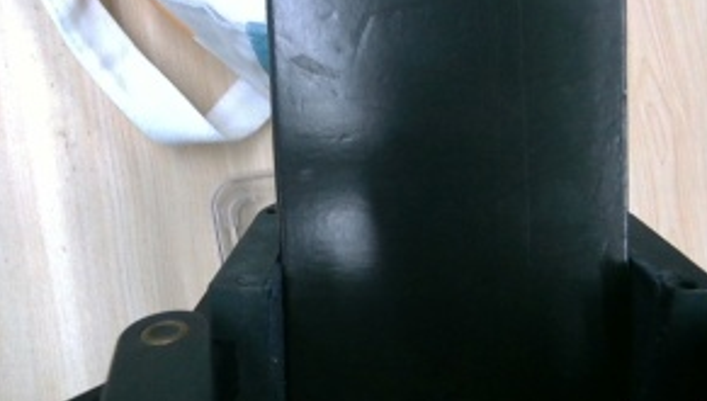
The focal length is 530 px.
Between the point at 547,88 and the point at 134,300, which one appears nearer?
the point at 547,88

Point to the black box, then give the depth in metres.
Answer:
[445,205], 0.075 metres

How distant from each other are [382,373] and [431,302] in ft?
0.042

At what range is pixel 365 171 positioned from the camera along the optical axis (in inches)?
2.98

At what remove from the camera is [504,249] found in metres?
0.075

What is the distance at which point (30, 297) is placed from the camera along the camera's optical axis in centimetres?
23.7

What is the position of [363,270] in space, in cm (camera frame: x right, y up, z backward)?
(0.2, -1.0, -7.7)

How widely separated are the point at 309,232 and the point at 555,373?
0.042m

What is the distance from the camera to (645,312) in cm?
7.2

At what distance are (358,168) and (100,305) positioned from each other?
20.6 cm

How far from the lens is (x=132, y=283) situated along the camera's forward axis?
0.244 metres

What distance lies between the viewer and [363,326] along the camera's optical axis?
7.7 cm

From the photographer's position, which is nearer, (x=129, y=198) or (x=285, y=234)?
(x=285, y=234)

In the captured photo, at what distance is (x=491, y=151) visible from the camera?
74 millimetres

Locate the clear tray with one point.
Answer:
[239, 205]

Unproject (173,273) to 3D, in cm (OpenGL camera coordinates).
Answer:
(-8.2, -3.3, -24.8)

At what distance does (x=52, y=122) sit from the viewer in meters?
0.242

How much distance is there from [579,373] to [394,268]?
32mm
